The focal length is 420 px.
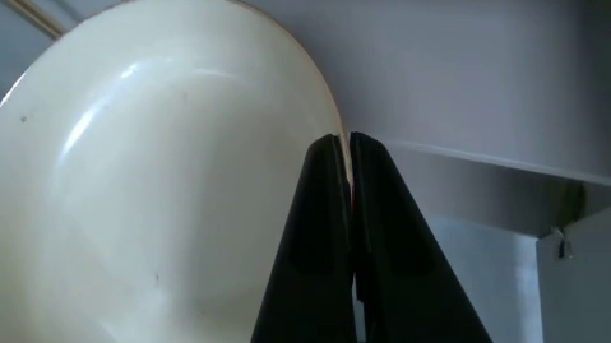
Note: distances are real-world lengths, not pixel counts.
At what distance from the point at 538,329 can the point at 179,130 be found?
0.719 metres

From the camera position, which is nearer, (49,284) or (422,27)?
(49,284)

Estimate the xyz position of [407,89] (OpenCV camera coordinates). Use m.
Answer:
(0.108, -0.087, 0.442)

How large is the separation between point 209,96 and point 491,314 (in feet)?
2.275

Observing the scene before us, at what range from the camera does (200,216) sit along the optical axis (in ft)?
0.562

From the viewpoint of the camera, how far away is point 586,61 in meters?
0.404

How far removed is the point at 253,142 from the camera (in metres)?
0.166

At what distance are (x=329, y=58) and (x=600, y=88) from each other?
0.273 metres

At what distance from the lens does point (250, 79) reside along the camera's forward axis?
0.543 ft

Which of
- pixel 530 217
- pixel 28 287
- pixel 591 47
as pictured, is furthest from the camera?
pixel 530 217

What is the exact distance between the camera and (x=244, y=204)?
165 mm

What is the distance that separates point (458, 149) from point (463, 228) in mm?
398

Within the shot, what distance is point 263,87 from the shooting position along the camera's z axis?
0.536 ft

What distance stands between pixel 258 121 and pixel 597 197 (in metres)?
0.386

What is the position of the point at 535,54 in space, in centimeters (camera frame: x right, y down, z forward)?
(23.6, -12.1, 42.0)

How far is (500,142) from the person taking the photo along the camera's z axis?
0.399 metres

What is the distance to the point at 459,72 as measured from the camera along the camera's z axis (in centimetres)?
43.4

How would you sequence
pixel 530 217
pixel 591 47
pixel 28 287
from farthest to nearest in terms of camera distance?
pixel 530 217 > pixel 591 47 > pixel 28 287

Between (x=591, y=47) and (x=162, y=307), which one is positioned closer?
(x=162, y=307)

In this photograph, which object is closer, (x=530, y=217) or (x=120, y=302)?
(x=120, y=302)

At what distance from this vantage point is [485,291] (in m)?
0.719

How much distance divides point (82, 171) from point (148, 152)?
0.097 ft

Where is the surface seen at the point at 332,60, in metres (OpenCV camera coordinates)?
(0.030, -0.127, 0.473)
